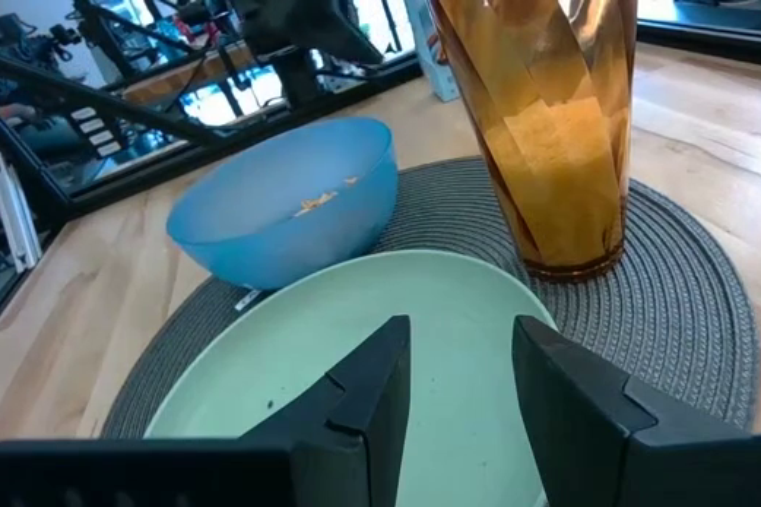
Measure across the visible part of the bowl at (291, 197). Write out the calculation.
True size ≈ 14.7 cm
Opposite edges: (184, 251), (397, 162)
Size in the image = √((397 - 184)² + (251 - 162)²) = 231 px
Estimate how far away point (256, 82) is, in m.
0.64
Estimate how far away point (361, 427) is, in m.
0.06
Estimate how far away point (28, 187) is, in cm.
57.7
